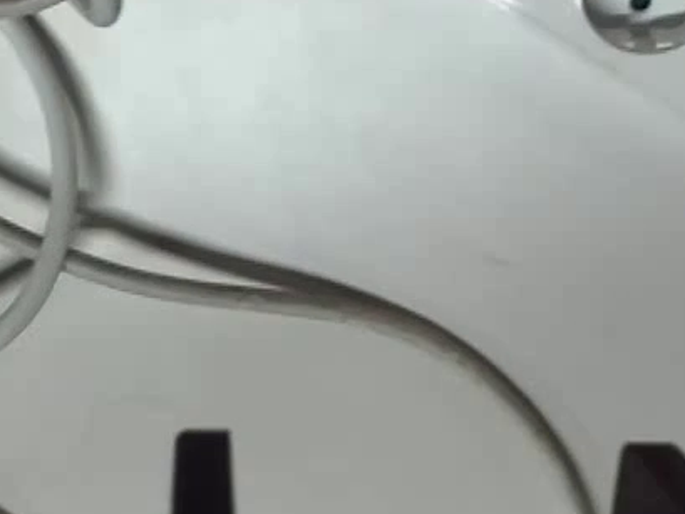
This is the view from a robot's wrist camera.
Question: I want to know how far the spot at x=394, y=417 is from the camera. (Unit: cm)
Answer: 45

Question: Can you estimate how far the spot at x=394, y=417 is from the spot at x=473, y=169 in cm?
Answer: 10

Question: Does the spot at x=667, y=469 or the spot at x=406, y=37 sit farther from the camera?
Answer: spot at x=406, y=37

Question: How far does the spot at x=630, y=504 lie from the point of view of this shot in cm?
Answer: 17

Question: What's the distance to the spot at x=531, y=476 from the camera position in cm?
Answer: 46

